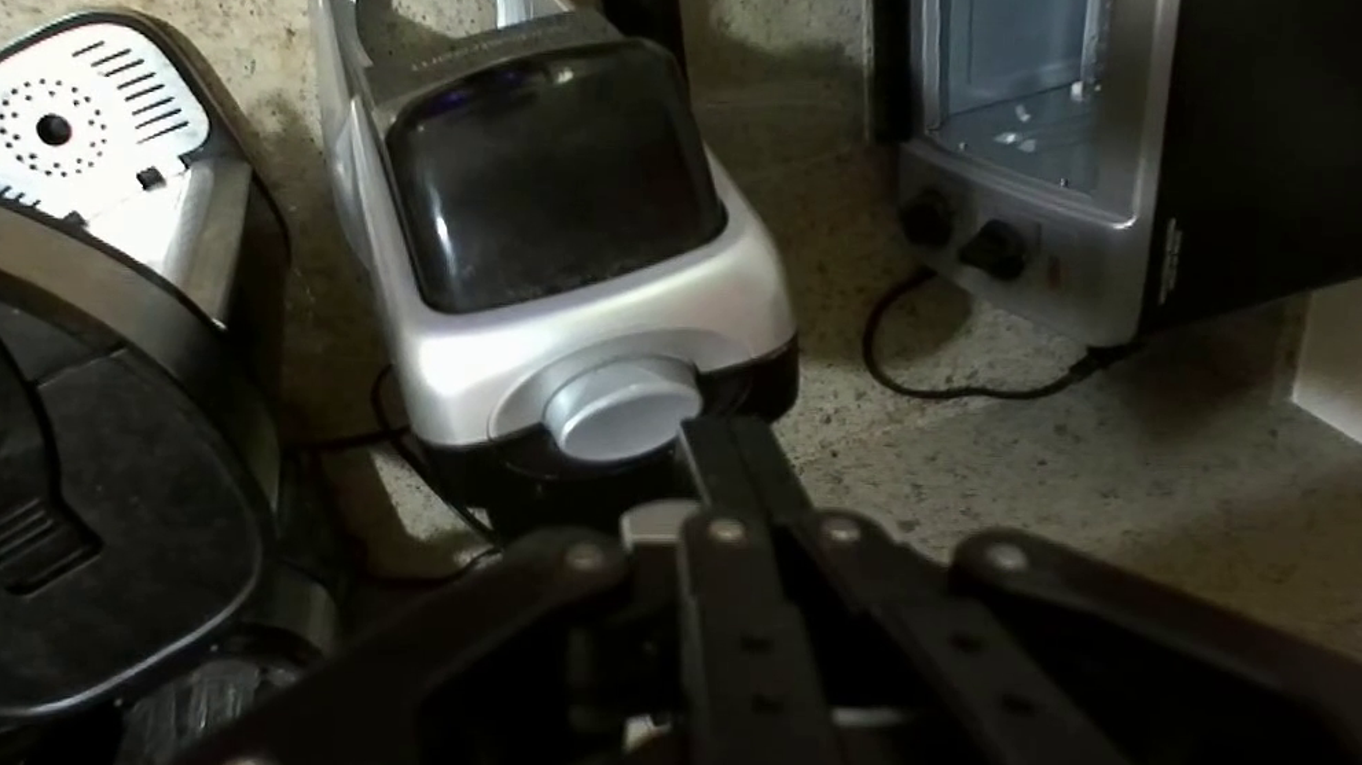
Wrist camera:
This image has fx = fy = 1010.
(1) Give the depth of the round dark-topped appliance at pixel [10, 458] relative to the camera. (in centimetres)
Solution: about 33.7 centimetres
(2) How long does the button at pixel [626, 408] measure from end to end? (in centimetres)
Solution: about 4.0 centimetres
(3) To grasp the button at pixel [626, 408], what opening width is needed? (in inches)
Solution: about 1.0 inches
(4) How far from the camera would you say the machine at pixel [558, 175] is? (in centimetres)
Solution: about 25.3 centimetres
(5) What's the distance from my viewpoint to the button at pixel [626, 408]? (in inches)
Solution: about 9.8 inches
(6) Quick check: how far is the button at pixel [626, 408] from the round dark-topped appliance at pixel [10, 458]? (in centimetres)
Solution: about 21.7 centimetres
